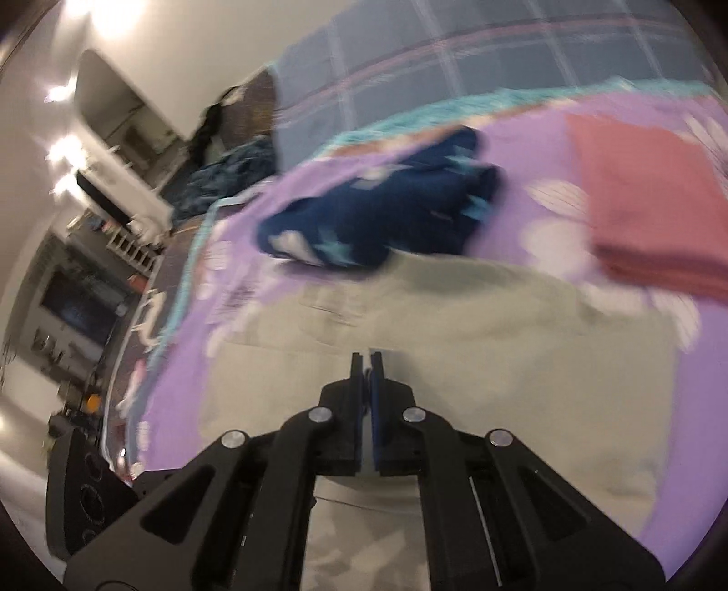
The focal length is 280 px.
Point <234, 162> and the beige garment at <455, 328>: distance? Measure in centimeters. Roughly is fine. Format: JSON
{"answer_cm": 107}
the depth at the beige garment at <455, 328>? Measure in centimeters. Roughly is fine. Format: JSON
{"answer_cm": 23}
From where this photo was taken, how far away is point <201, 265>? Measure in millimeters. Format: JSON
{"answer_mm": 655}
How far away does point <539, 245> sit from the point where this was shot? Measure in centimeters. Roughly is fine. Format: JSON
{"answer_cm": 22}
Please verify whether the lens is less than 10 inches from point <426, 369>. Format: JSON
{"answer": true}
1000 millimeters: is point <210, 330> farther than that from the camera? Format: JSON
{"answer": false}
